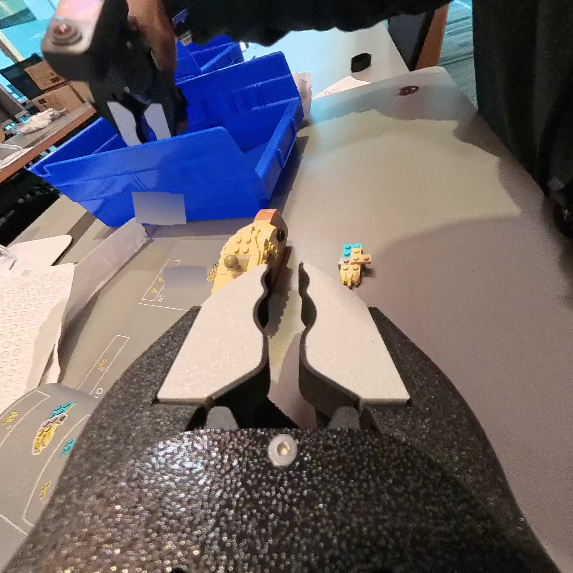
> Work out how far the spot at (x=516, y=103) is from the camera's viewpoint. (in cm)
~21.0 cm
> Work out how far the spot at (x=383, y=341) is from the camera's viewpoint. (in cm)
~7.9 cm
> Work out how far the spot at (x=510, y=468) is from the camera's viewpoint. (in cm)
~11.6 cm
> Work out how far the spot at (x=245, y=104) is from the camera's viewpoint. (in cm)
~36.1 cm
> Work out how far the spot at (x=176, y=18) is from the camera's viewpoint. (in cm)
~28.7 cm
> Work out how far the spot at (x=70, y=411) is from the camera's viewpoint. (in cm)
~15.9 cm
